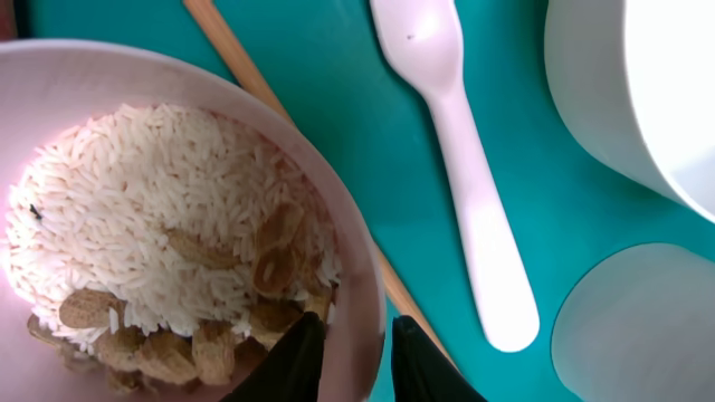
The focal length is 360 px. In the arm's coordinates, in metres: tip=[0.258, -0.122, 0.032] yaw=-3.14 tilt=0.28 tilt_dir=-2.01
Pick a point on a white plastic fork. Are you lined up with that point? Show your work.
White plastic fork: at (418, 26)
Spot straight below the gripper: (352, 318)
Offset right in the image ≈ 0.023 m
Offset up in the image ≈ 0.084 m
Image right, in the arm's axes = (cos(yaw), sin(yaw)) = (cos(-3.14), sin(-3.14)) = (-1.000, -0.002)
Image up, in the arm's axes = (-sin(yaw), cos(yaw)) = (0.002, -1.000)
Move = offset right × image right + offset up × image up = 0.023 × (-1.000, -0.002) + 0.084 × (0.002, -1.000) = (-0.023, -0.084) m
Goal = tip + move = (0.258, -0.122) + (-0.023, -0.084) = (0.235, -0.206) m
Length of the move = √((-0.023)² + (-0.084)²) = 0.087 m
Lined up (within 0.02 m)? 0.087 ≥ 0.02, so no
